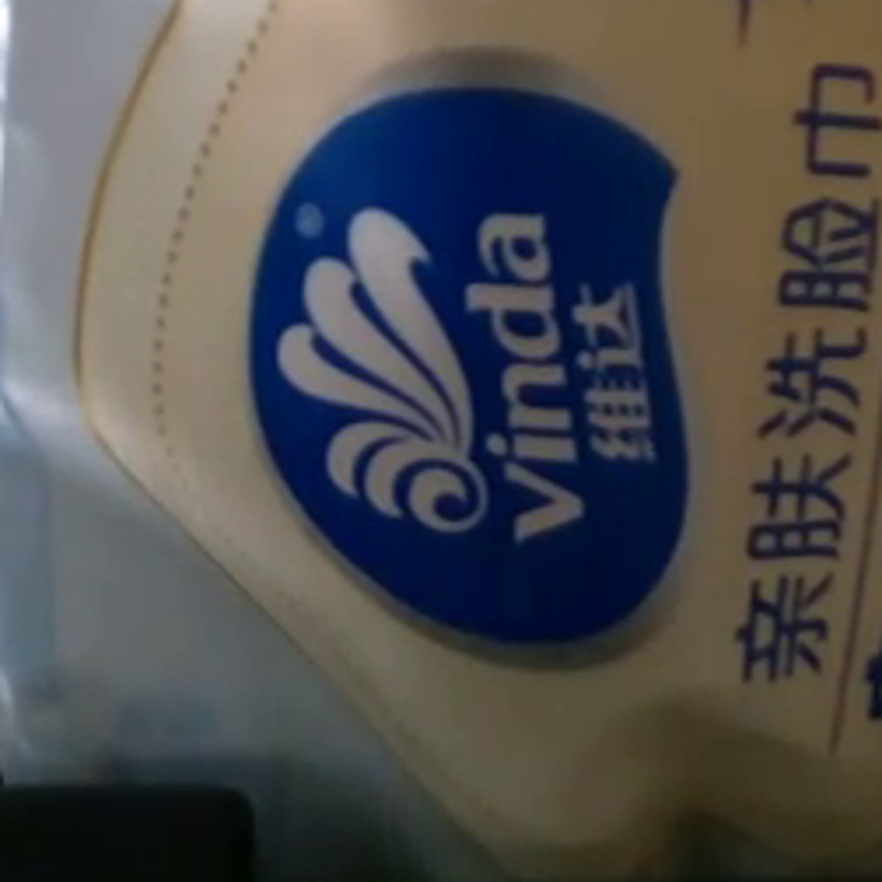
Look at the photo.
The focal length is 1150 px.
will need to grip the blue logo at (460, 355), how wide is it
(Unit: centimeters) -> 2.3 cm
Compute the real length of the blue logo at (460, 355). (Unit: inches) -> 1.3 in
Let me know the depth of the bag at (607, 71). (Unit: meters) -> 0.060 m
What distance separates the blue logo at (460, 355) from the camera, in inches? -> 2.5 in
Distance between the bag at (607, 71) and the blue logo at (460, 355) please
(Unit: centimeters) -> 1.7 cm
